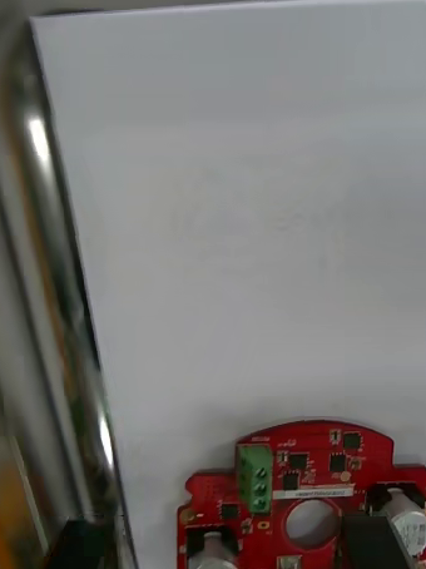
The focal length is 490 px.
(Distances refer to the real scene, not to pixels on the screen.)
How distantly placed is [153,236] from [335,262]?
54mm

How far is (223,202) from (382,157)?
47mm

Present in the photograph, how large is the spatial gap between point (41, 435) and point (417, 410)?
11.9 centimetres

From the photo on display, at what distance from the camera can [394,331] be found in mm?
153

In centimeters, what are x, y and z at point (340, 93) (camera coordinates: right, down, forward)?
(3.4, -5.2, 13.3)

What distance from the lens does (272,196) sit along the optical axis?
139 millimetres

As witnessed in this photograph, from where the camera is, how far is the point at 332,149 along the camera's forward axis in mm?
137

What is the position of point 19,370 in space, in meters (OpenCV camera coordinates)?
(-0.051, 0.023, 0.131)

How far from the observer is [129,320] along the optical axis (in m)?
0.15

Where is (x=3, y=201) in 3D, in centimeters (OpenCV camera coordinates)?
(-5.2, -2.1, 12.4)

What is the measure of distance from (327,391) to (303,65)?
9.7 cm

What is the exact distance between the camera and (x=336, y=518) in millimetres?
163

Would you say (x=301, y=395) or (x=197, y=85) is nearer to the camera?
(x=197, y=85)

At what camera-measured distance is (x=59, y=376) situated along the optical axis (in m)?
0.14

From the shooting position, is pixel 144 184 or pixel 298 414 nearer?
pixel 144 184

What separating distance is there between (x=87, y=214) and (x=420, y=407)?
4.83 inches

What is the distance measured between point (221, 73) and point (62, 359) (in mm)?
90

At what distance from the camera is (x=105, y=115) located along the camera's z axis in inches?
5.17

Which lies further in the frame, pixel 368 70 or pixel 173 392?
pixel 173 392

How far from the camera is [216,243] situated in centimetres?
14.2

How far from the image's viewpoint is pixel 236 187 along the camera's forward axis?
138 mm
